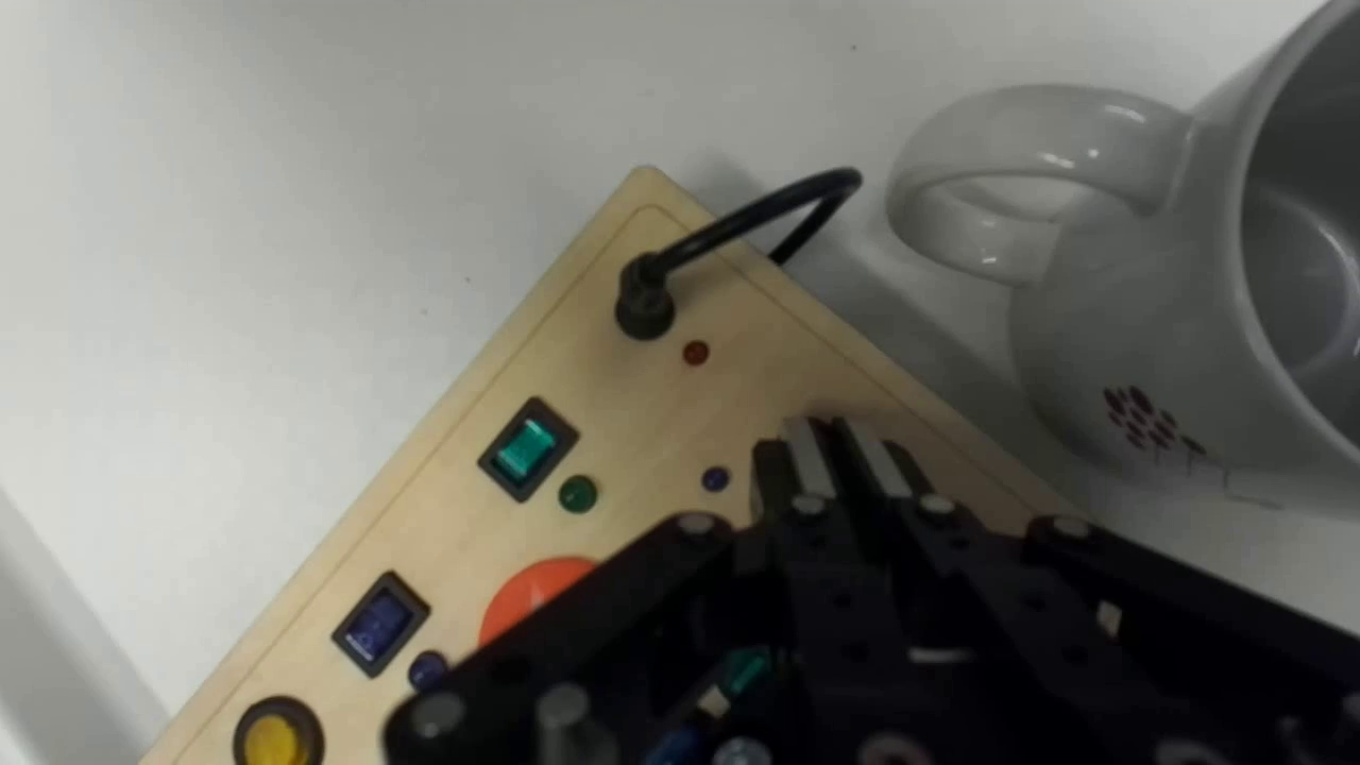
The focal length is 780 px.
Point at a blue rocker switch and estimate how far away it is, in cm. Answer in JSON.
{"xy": [379, 625], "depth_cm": 17.8}
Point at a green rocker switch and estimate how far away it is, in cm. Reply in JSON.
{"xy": [527, 449], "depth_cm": 17.5}
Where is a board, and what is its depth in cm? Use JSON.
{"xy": [594, 367], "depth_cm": 17.4}
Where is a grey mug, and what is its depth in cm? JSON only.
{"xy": [1149, 319], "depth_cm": 12.1}
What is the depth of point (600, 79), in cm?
21.2
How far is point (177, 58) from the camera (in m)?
0.230
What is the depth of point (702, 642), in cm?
12.1
